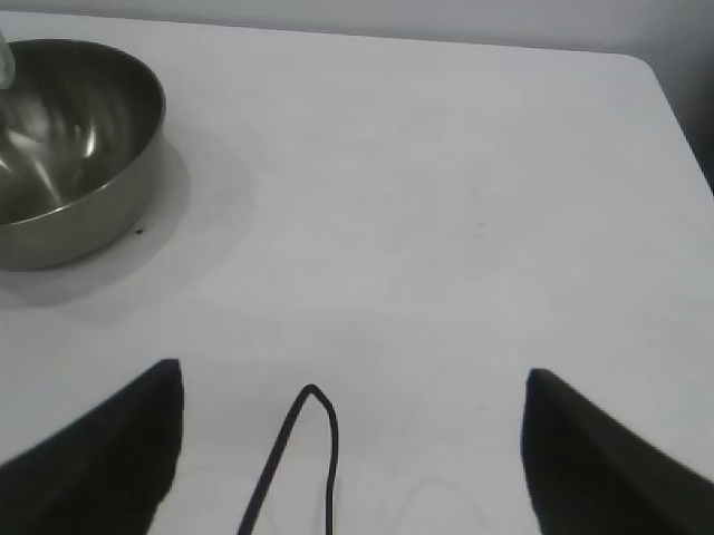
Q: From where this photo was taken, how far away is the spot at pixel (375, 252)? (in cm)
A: It's about 44.2 cm away.
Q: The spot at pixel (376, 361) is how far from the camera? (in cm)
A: Estimated at 37.8 cm.
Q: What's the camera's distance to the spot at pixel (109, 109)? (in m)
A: It's about 0.480 m away.
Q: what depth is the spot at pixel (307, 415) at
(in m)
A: It's 0.352 m away.
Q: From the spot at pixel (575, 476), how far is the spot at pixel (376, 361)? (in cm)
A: Straight line: 28.3 cm.
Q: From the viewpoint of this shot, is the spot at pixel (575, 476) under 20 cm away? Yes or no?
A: yes
